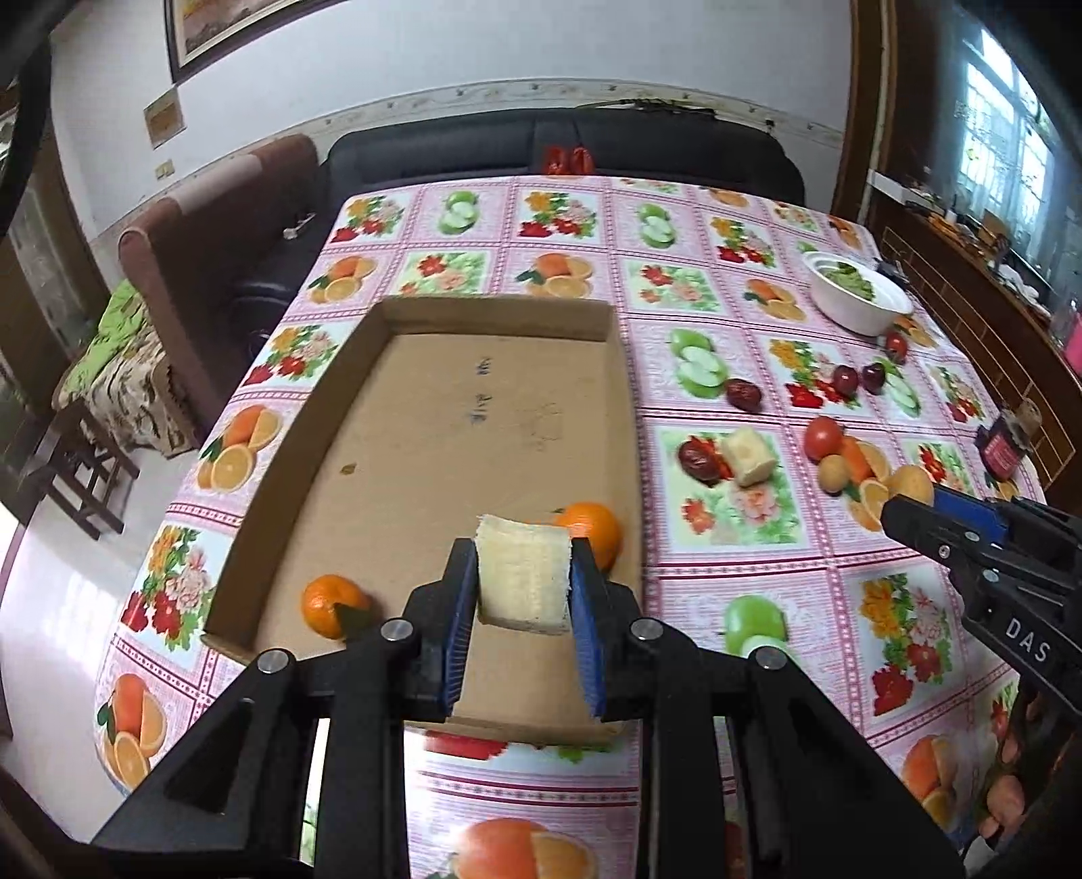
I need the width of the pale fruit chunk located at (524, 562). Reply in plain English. The true width of the pale fruit chunk located at (524, 562) is 2.3 cm.
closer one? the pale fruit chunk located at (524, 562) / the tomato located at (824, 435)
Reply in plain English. Between the pale fruit chunk located at (524, 562) and the tomato located at (824, 435), the lens is nearest to the pale fruit chunk.
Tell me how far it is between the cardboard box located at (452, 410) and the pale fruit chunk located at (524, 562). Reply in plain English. The pale fruit chunk located at (524, 562) lies at a distance from the cardboard box located at (452, 410) of about 20.0 cm.
